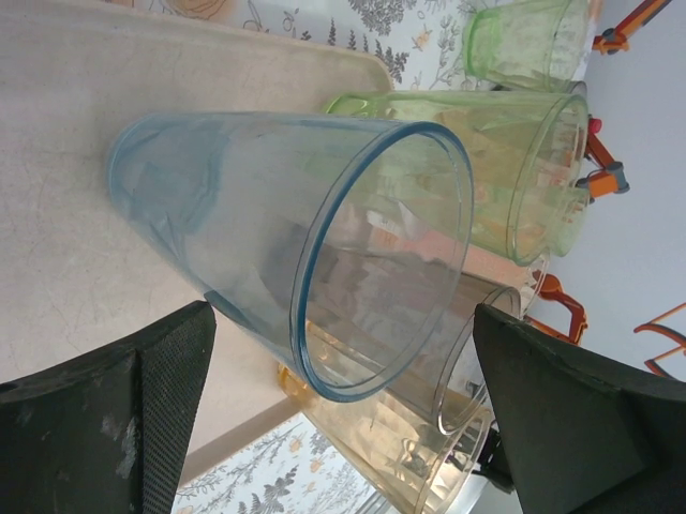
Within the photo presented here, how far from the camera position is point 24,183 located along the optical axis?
16.4 cm

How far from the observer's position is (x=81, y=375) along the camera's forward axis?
0.08 metres

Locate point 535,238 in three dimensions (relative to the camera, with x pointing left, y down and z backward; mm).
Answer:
(-102, -10, -216)

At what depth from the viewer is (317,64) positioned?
0.25 m

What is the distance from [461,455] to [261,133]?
257mm

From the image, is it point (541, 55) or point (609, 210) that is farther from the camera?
point (609, 210)

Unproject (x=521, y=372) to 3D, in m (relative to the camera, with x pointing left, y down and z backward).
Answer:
(-0.047, 0.029, -0.107)

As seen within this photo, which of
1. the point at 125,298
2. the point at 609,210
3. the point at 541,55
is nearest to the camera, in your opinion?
the point at 125,298

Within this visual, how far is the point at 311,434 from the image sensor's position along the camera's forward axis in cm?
39.2

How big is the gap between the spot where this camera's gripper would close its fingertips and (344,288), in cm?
1.0

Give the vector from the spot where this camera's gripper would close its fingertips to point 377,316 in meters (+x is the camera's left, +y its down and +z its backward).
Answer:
(-0.013, 0.002, -0.003)

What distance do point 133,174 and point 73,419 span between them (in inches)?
4.60

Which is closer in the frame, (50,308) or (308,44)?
(50,308)

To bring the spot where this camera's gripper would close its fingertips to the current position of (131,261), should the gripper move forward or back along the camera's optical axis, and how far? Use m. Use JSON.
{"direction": "forward", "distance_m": 0.058}

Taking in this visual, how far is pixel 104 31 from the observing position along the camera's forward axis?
0.545 ft

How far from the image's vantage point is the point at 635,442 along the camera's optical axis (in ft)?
0.21

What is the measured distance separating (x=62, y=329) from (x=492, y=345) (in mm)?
187

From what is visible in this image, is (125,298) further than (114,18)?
Yes

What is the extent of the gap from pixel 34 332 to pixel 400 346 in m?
0.16

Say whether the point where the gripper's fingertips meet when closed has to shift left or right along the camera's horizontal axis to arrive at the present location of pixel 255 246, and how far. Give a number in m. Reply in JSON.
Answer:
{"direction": "left", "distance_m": 0.022}

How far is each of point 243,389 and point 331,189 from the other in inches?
9.50

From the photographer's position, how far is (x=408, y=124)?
0.339ft

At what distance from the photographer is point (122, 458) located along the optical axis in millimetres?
88

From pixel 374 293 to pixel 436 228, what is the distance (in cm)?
3.2

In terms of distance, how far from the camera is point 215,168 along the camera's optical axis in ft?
0.41

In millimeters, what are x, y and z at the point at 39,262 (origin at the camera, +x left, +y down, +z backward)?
(128, 2, -177)

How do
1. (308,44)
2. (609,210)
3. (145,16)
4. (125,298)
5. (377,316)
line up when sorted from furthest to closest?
(609,210) → (308,44) → (125,298) → (145,16) → (377,316)
